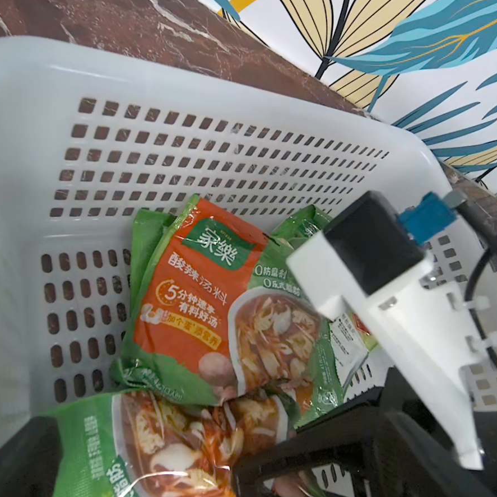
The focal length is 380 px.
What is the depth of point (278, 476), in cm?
17.4
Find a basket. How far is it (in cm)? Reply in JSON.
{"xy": [74, 135], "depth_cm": 17.4}
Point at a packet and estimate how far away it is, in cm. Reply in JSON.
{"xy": [227, 331], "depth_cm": 21.4}
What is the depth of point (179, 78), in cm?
17.8
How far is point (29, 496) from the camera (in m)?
0.082
